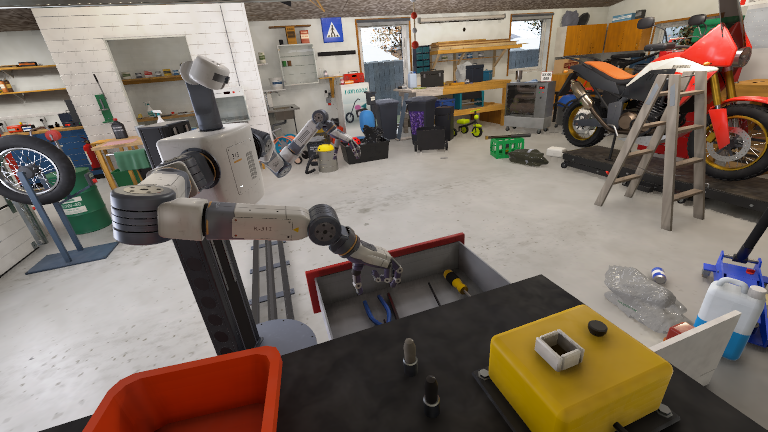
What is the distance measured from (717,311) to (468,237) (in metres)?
1.569

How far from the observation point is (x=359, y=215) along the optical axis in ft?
11.326

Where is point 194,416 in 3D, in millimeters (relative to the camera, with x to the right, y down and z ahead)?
(-266, 281, 463)

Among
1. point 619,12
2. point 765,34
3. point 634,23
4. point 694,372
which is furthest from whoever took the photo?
point 619,12

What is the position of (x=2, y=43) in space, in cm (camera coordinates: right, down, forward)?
(-604.2, -273.2, 521.7)

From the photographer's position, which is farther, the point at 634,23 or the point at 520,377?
the point at 634,23

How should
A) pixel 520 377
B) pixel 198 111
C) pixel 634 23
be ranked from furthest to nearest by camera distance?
pixel 634 23, pixel 198 111, pixel 520 377

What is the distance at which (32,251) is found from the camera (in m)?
3.254

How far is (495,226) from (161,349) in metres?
2.631

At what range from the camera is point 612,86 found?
365.0 centimetres

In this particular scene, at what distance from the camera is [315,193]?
4.195m

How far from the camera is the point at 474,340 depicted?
1.819 ft

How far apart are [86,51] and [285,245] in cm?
429.7

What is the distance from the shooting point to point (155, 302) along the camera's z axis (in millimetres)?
2341

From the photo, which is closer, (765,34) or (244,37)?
(765,34)

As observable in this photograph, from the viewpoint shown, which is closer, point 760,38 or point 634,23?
point 760,38

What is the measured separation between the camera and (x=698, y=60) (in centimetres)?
287.6

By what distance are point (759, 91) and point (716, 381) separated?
3633 millimetres

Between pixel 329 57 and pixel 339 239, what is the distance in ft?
23.298

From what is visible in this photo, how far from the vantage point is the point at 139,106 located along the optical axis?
6.093 meters

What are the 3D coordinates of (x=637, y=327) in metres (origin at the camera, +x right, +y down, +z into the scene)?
(1.374, 0.604, 1.786)

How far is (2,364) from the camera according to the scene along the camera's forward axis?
1909mm

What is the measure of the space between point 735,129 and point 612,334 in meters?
3.720
